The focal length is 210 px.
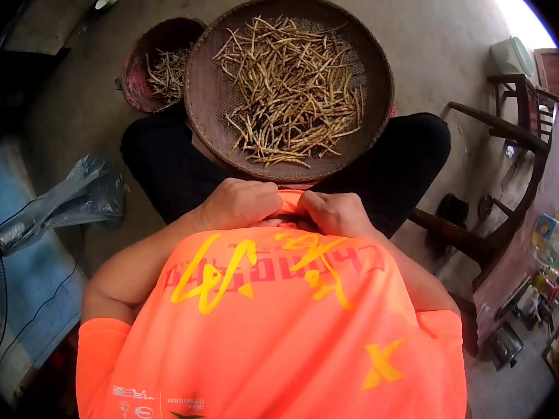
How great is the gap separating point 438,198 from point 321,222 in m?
0.89

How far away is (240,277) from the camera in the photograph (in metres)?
0.18

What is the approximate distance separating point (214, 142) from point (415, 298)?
49.2 centimetres

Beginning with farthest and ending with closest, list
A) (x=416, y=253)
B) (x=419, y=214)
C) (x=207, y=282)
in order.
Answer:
(x=416, y=253)
(x=419, y=214)
(x=207, y=282)

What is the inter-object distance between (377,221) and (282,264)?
26.4 cm

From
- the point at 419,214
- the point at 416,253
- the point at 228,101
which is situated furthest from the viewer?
the point at 416,253

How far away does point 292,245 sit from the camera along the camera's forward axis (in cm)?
23.4

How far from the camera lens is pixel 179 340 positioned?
128 millimetres

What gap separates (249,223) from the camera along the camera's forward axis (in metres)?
0.27

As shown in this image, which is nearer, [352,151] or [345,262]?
[345,262]

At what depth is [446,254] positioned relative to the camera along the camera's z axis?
32.62 inches

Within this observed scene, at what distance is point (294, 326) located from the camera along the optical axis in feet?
0.47

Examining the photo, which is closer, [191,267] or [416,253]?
[191,267]

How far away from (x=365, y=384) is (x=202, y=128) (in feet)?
1.70

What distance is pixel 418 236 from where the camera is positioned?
0.89 m

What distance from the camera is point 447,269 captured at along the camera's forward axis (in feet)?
2.75

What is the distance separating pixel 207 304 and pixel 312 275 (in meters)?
0.10

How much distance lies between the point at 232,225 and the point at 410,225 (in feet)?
3.12

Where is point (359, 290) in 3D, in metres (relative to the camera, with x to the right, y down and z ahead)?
(0.073, 0.073, 0.175)

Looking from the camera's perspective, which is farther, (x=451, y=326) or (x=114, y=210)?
(x=114, y=210)

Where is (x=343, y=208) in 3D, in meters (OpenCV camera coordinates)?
(0.086, -0.001, 0.278)

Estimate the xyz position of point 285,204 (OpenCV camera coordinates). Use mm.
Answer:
(10, -9, 345)

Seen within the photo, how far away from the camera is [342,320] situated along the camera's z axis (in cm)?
15.0
